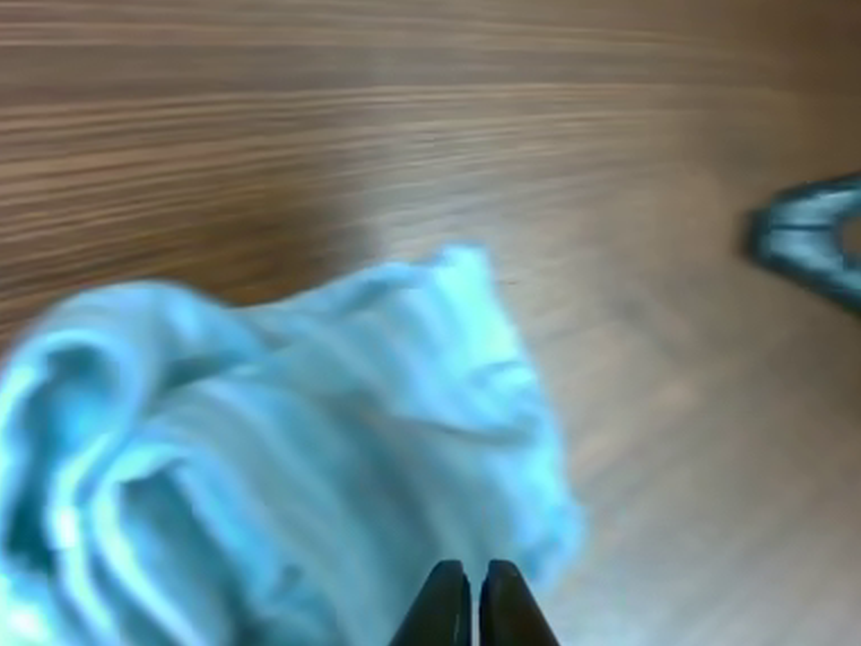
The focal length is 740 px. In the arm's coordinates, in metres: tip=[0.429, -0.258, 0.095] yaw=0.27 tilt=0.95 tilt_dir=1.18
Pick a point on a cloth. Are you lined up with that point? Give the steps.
Cloth: pixel (132, 568)
Spot straight below the gripper: (263, 567)
Offset right in the picture ≈ -0.025 m
Offset up in the picture ≈ 0.001 m
Picture right, in the arm's axes = (cos(yaw), sin(yaw)) = (cos(0.27), sin(0.27)) = (0.964, 0.267)
Picture up, in the arm's axes = (-sin(yaw), cos(yaw)) = (-0.267, 0.964)
Move = offset right * picture right + offset up * picture up = -0.025 * (0.964, 0.267) + 0.001 * (-0.267, 0.964) = (-0.024, -0.006) m
Target = tip + move = (0.429, -0.258) + (-0.024, -0.006) = (0.405, -0.264) m
Length of the move = sqrt((-0.024)^2 + (-0.006)^2) = 0.025 m
Lined up (within 0.02 m)? 0.025 >= 0.02, so no
